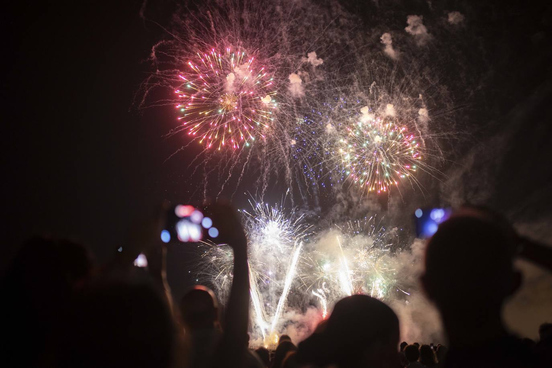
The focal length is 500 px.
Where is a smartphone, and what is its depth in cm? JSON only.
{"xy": [187, 225], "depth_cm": 121.6}
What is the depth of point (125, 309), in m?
0.747
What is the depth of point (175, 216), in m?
1.246
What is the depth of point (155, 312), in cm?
75.6
